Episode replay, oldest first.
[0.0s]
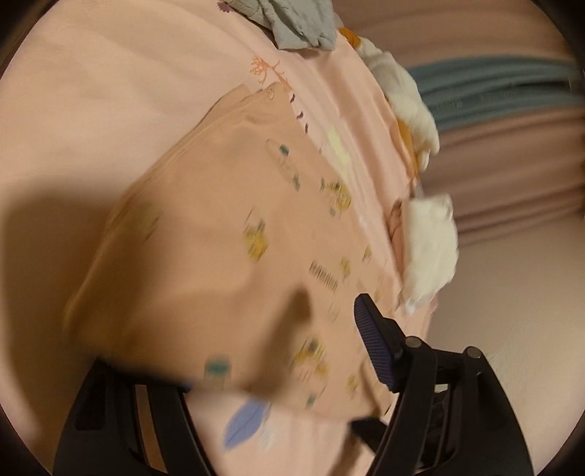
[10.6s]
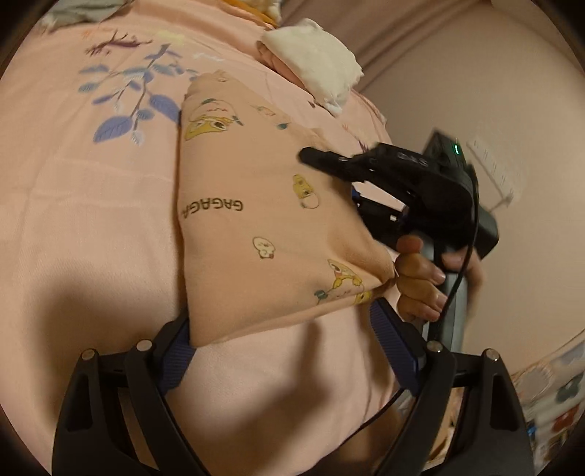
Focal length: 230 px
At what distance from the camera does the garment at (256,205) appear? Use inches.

Roughly 5.0 inches.

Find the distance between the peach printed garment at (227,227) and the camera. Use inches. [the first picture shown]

Close to 4.3 inches.

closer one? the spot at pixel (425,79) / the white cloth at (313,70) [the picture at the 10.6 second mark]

Pretty sure it's the white cloth at (313,70).

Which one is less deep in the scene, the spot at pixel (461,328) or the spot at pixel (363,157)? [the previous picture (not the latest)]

The spot at pixel (363,157) is closer to the camera.

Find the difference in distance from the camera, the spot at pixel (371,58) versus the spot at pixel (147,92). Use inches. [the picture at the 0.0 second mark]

About 19.5 inches.

